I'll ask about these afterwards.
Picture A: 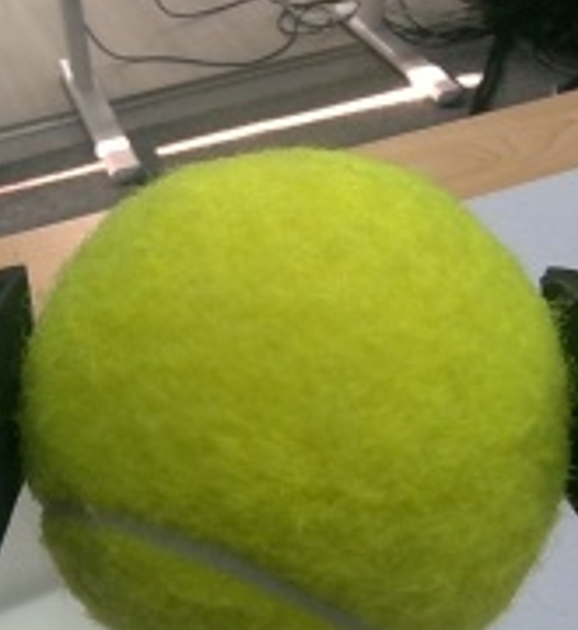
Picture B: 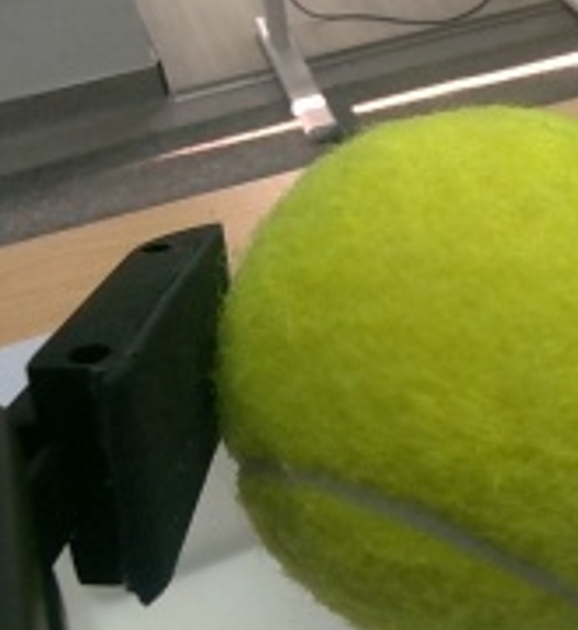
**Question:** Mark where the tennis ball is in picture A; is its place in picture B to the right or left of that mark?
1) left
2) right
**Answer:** 2) right

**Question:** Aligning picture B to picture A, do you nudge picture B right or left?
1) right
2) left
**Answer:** 2) left

